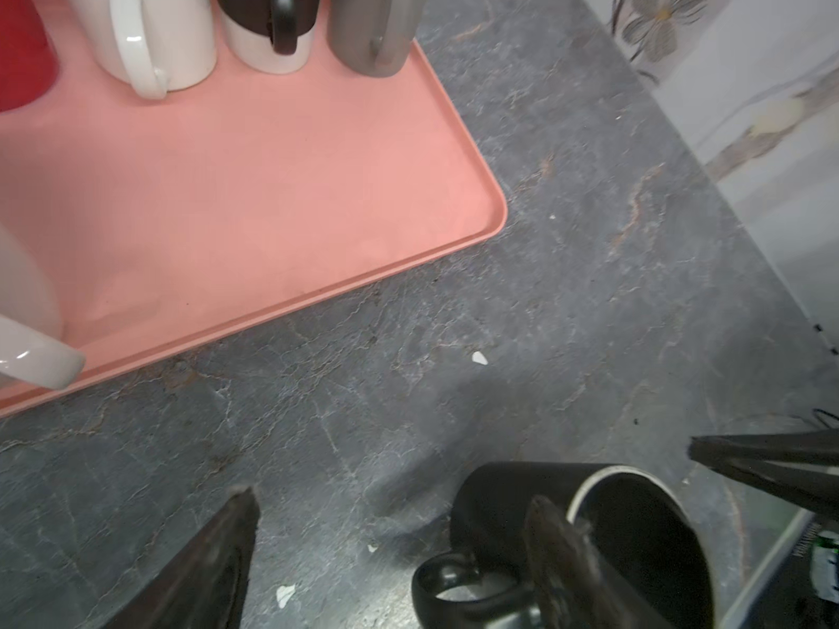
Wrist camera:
Prompt: Which half of the photo, right or left, would you crop off to keep the dark mug at 280,29?
Response: Right.

Prompt: In which direction, left or right, would the pink tray at 199,211 travel across the frame if it were brought toward the middle?
Response: Right.

Prompt: Which way should the pink tray at 199,211 slide to get closer to the centre of the photo, right or left?
Response: Right.

